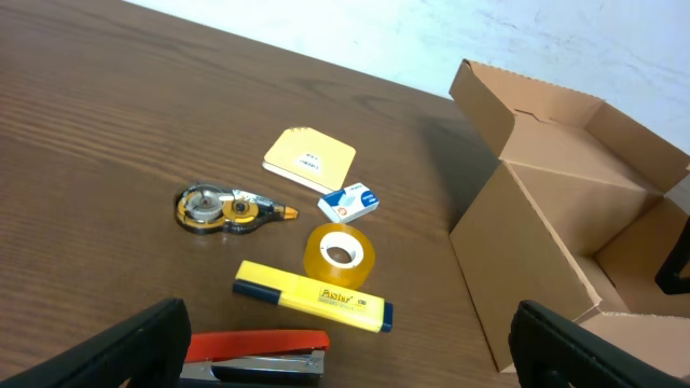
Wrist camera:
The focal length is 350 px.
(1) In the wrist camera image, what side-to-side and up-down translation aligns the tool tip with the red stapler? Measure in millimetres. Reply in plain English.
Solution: You'd go 50 millimeters left and 105 millimeters down.
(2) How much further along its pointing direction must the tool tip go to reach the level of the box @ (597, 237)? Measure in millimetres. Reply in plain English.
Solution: Still 240 millimeters.
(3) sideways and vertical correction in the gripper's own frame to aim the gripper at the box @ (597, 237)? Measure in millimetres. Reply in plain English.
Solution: It's 265 millimeters right and 130 millimeters down in the gripper's frame.
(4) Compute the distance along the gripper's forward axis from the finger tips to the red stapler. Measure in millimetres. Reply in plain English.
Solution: 72 millimeters forward.
